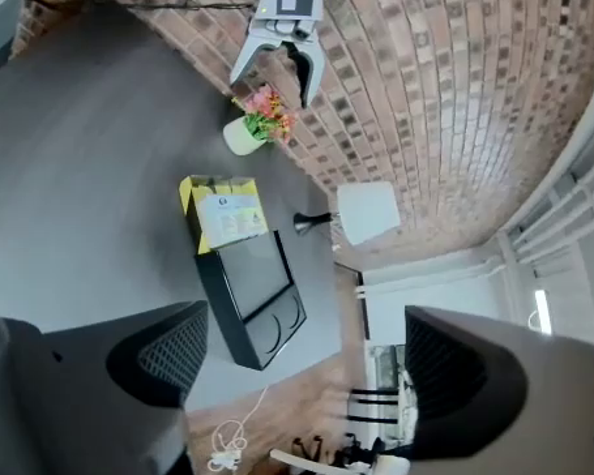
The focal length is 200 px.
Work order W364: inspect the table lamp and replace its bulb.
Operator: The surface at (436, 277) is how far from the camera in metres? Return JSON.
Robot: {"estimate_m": 2.77}
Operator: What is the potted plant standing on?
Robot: The potted plant is standing on the grey table.
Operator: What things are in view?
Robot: In view are a potted plant with pink flowers, a yellow box with a white and blue label, a black tray, a lamp with a white shade, a white cable, a robot gripper and a brick wall.
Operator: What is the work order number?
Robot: The work order number is W364.
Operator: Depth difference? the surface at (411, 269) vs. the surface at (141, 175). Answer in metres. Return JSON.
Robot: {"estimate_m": 2.86}
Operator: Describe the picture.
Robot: A sideways view past two dark gripper fingers shows a grey table with several items on it, beside a brick wall in a room.
